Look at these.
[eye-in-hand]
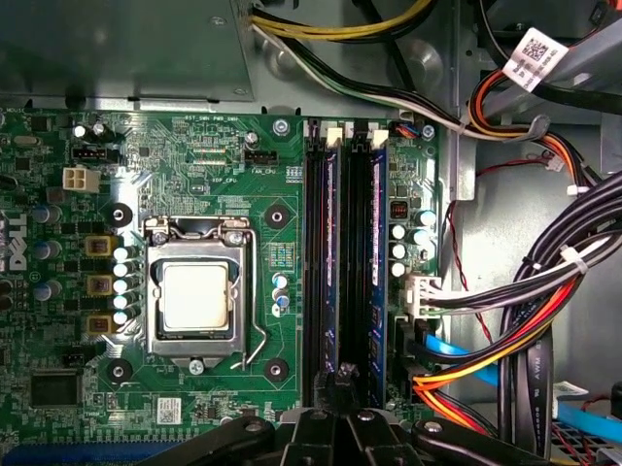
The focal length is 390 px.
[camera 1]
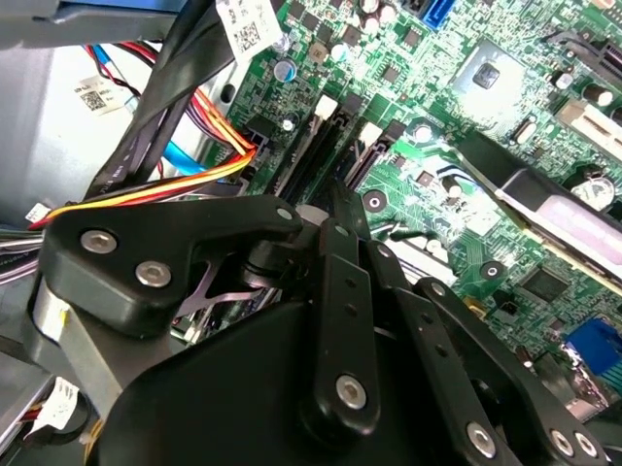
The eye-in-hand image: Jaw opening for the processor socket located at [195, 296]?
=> around 31 mm
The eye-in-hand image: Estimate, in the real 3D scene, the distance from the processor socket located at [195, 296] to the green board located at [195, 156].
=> around 67 mm
